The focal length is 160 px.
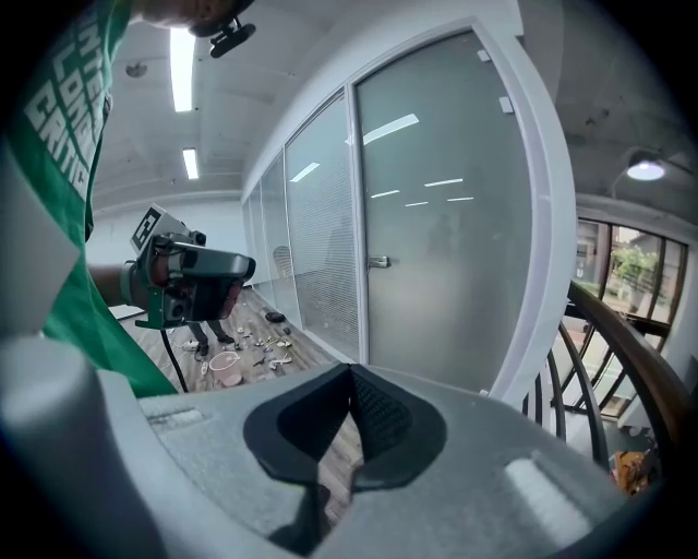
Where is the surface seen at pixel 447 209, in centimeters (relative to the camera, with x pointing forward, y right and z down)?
(63.8, 43.6, -32.2)

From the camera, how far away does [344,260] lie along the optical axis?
46.62 inches

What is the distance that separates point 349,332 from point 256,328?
5.361 ft

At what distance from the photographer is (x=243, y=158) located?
10.203ft

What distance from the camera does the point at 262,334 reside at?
2012 millimetres

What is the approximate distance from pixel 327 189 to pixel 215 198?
414.7cm

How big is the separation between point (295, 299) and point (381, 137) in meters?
1.87

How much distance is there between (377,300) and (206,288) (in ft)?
3.22

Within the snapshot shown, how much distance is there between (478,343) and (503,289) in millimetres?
278

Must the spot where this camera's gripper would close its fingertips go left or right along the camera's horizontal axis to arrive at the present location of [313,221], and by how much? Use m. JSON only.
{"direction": "left", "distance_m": 0.311}

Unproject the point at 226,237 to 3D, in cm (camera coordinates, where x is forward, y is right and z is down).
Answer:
(364.4, -323.5, -114.4)

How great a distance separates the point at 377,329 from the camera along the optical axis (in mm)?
1115

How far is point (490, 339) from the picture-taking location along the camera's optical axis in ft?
1.93

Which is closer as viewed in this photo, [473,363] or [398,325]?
[473,363]

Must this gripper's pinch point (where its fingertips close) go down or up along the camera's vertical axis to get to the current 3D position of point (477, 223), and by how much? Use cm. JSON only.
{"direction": "up", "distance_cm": 29.3}

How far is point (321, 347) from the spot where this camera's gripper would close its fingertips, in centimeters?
180.6

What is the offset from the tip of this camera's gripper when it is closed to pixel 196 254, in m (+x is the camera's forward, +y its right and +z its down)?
(0.021, -0.144, -0.079)

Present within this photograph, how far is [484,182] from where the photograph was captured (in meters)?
0.50

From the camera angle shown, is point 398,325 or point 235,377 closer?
point 398,325

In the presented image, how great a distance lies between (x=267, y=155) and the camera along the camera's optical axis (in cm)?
191.4

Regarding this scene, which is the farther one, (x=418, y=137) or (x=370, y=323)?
(x=370, y=323)

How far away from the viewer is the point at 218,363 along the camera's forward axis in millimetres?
1185

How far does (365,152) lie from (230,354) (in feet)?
6.40

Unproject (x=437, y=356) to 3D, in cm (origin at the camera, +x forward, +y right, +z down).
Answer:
(80.3, 48.6, 41.7)

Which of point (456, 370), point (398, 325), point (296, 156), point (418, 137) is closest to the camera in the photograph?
point (418, 137)

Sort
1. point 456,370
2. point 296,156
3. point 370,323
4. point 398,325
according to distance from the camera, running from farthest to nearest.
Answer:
point 296,156 > point 370,323 > point 398,325 > point 456,370

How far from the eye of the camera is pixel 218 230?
11.411 ft
